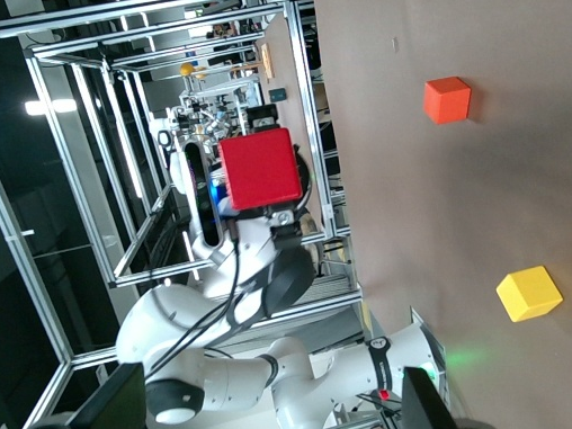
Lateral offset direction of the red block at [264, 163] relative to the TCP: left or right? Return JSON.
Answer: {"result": "left"}
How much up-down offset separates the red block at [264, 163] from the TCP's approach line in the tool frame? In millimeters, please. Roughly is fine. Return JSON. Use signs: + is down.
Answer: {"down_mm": -79}
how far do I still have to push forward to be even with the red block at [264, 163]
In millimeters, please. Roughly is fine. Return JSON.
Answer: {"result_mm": 210}
